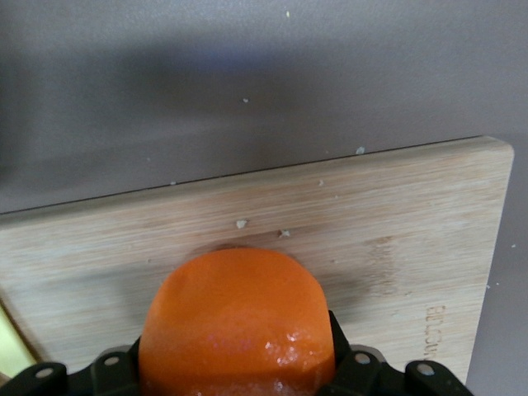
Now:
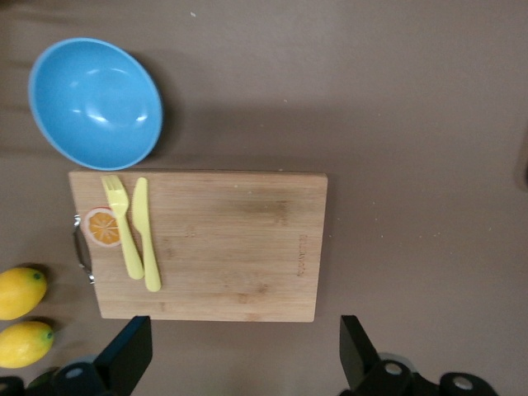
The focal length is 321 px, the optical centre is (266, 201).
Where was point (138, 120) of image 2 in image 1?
out of view
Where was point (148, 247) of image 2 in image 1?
out of view
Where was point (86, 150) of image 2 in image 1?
out of view
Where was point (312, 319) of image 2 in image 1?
out of view
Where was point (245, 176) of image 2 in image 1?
[264, 193]
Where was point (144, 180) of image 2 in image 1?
out of view
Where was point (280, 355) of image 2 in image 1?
out of view
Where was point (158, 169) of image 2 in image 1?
[12, 216]
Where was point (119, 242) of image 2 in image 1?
out of view
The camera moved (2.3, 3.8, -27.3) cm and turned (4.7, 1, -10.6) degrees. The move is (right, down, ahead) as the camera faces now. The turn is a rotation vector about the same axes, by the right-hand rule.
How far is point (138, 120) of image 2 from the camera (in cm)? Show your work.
In image 1: out of view, so can't triangulate
Estimated depth ≈ 37.2 cm
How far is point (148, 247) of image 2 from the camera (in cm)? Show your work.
In image 1: out of view, so can't triangulate
Estimated depth ≈ 43.7 cm
